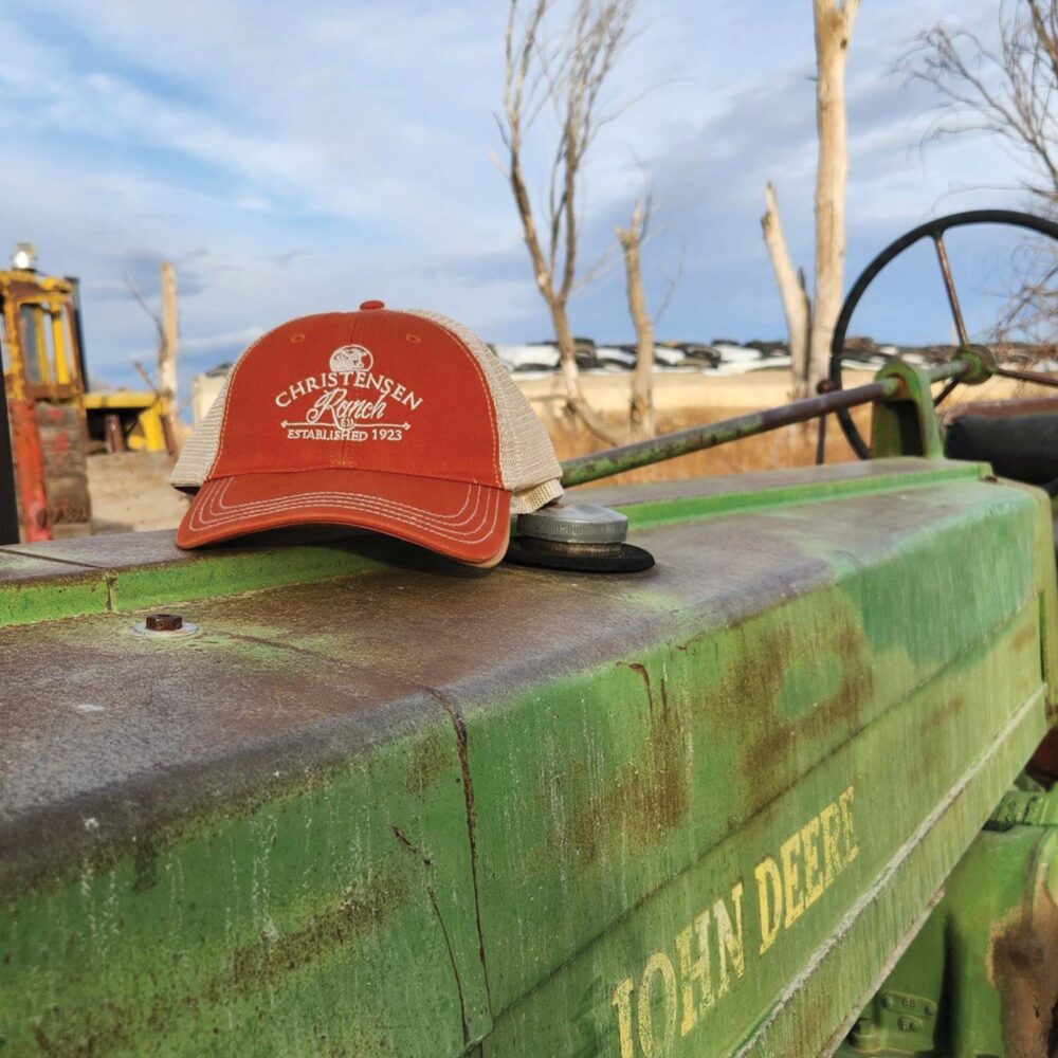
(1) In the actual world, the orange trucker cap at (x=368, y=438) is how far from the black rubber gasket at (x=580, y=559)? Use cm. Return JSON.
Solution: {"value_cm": 13.4}
